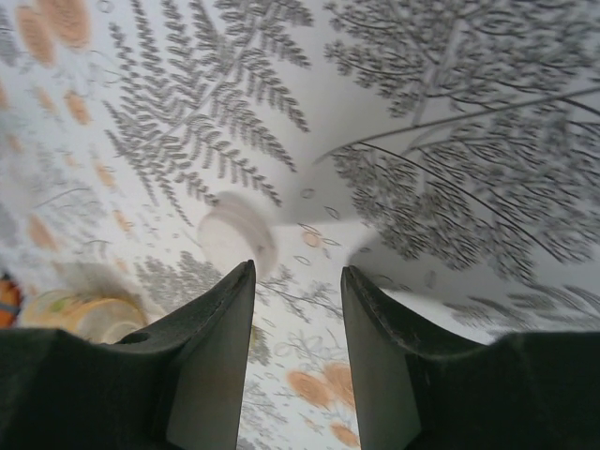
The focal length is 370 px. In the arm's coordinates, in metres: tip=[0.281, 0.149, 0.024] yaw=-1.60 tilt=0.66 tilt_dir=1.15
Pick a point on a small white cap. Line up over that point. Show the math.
Small white cap: pixel (234, 234)
Spot straight below the gripper: (313, 255)
Offset right in the image ≈ -0.047 m
Offset up in the image ≈ -0.009 m, after correcting for the viewing angle (in raw pixels, the point is above the landing spot)
Image right, in the arm's axes = (cos(yaw), sin(yaw)) = (cos(-1.60), sin(-1.60)) = (-0.029, -1.000)
Image up, in the arm's axes = (-sin(yaw), cos(yaw)) = (1.000, -0.029)
Move = offset right * image right + offset up * image up = -0.047 * (-0.029, -1.000) + (-0.009) * (1.000, -0.029) = (-0.008, 0.047) m
Goal = tip + move = (0.281, 0.149) + (-0.008, 0.047) = (0.273, 0.196) m
Length of the move = sqrt((-0.008)^2 + 0.047^2) = 0.048 m
Already lined up (within 0.02 m)? 0.048 >= 0.02, so no
